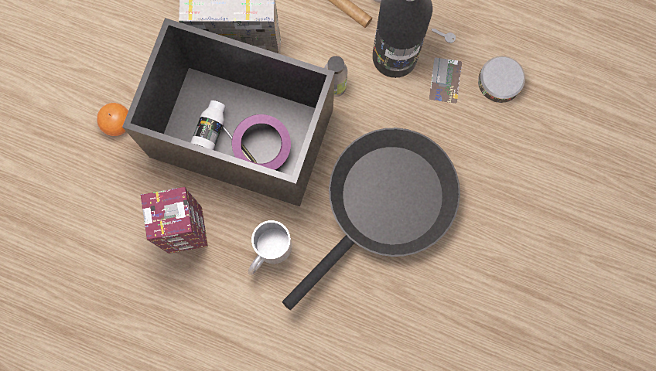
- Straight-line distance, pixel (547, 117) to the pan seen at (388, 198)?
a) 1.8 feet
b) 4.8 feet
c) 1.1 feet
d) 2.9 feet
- c
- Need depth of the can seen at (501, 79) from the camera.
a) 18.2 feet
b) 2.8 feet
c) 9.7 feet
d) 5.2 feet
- d
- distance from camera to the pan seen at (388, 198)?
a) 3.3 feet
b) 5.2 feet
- b
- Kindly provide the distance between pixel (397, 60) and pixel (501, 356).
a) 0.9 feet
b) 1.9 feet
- b
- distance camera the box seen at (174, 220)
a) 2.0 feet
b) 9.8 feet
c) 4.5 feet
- c
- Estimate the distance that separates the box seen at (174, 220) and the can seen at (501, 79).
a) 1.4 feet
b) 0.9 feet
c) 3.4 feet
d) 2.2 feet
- d
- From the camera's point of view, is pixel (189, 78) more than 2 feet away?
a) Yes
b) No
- a
